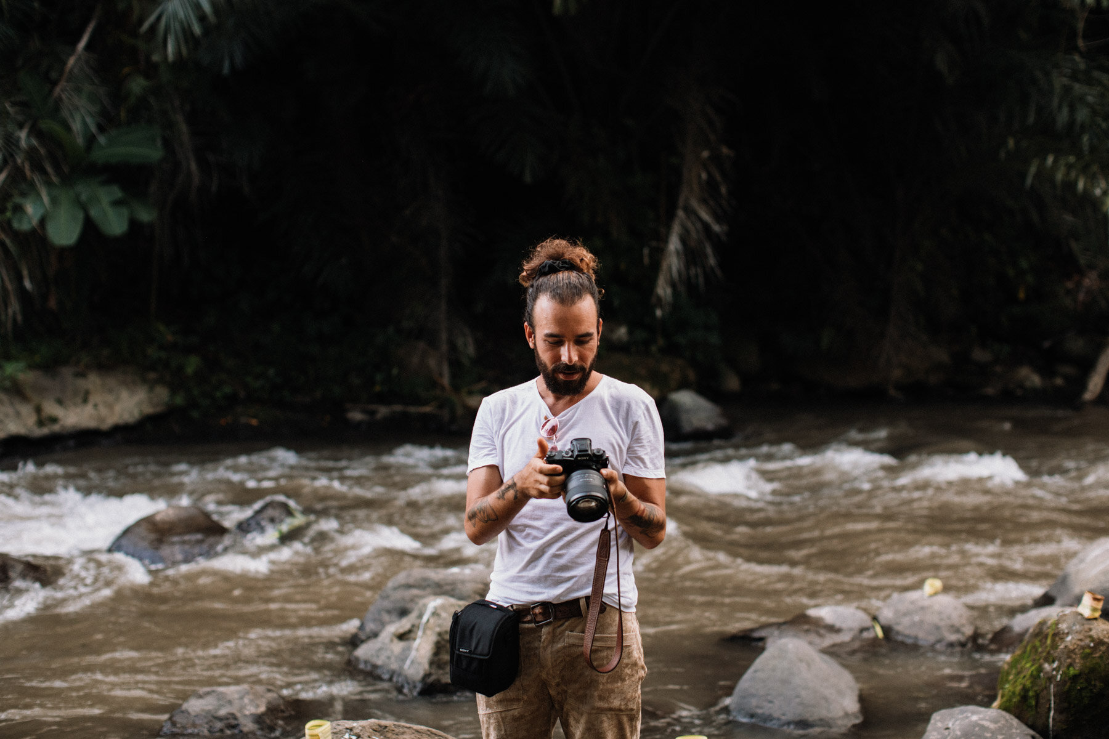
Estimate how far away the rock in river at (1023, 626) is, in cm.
400.4
